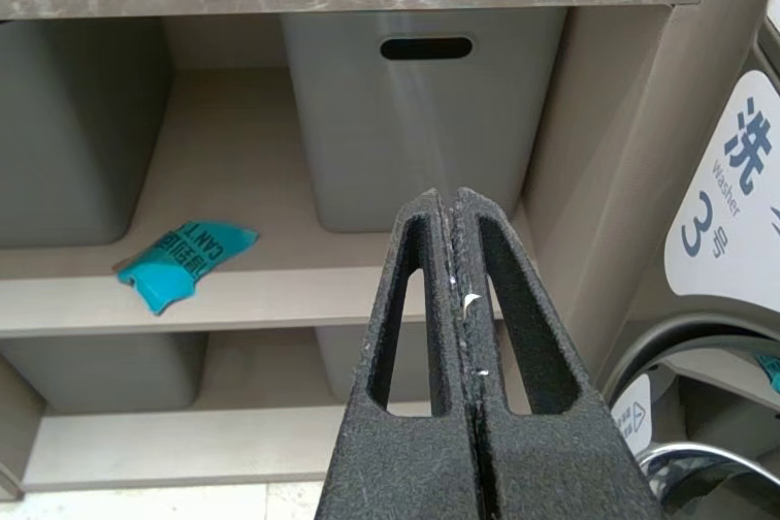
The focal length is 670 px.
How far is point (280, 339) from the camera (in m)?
1.135
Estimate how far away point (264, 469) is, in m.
1.000
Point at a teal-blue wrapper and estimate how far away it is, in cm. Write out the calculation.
Pixel: (164, 271)
Edge pixels: (138, 293), (232, 226)
Size in pixels = √((232 − 138)² + (293 − 226)²) = 115 px
Real size ≈ 12.5 cm
Depth = focal length × real size / size in pixels = 670 × 12.5 / 115 = 72.8 cm
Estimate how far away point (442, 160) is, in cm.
68.9
